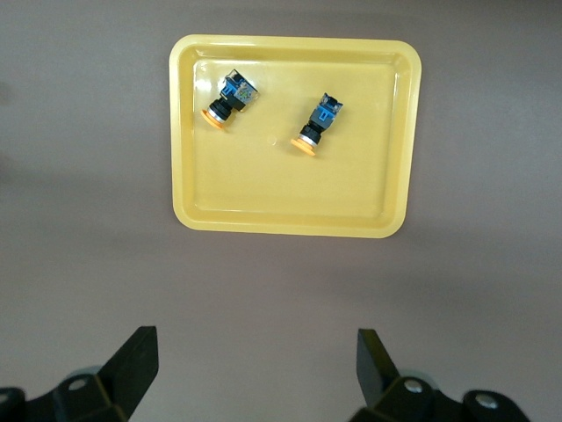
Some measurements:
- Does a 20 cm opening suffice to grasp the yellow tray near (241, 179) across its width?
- No.
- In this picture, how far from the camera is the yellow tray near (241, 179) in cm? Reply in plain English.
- About 51.2 cm from the camera.
